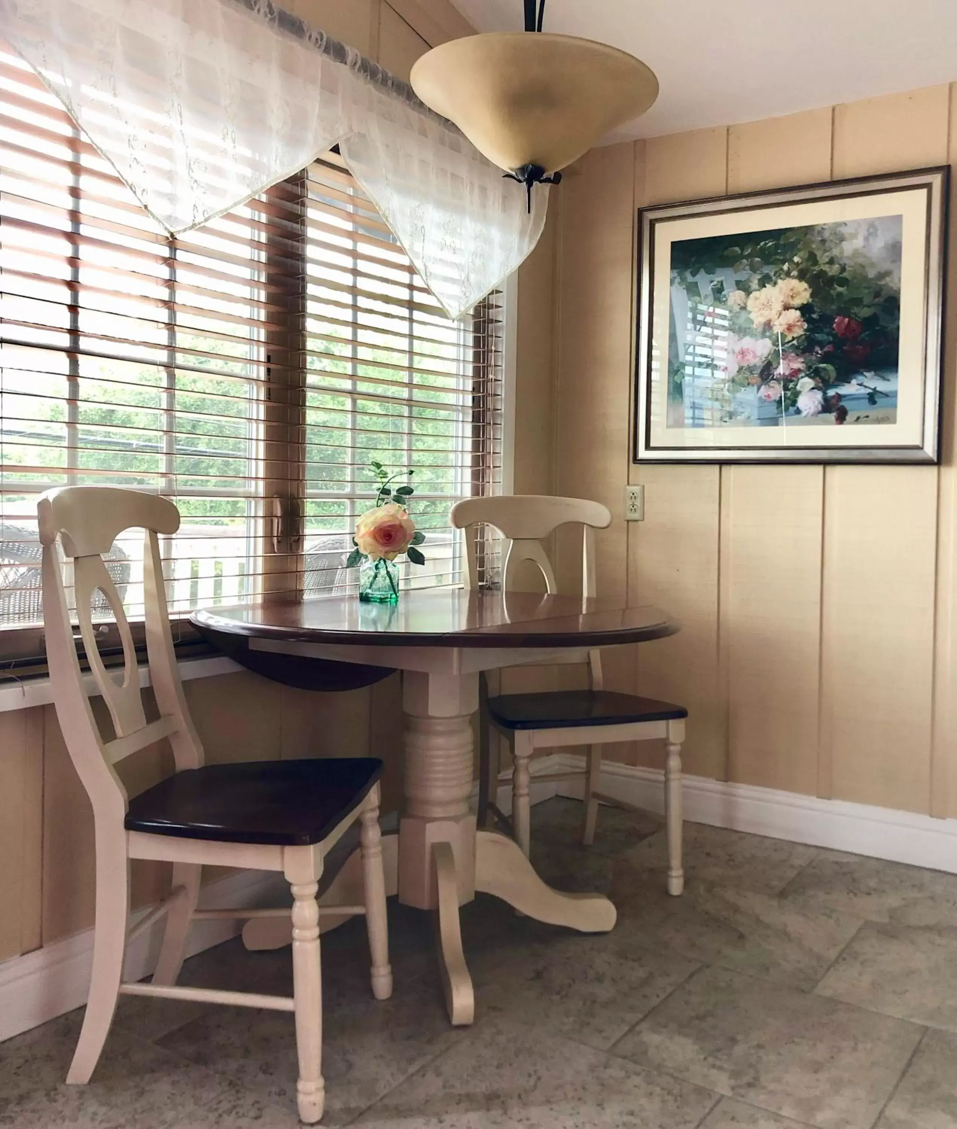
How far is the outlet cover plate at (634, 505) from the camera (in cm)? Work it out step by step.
Edges: (634, 484), (634, 522)
Real size ≈ 12.2 cm
Size in the image = 522 - 484 = 38 px
Focal length ≈ 1000 px
Distance = focal length * real size / size in the image = 1000 * 12.2 / 38 = 321.1 cm
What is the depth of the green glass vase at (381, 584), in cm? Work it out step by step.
Edges: (380, 558), (380, 604)
Real size ≈ 10.8 cm
Size in the image = 604 - 558 = 46 px
Distance = focal length * real size / size in the image = 1000 * 10.8 / 46 = 234.8 cm
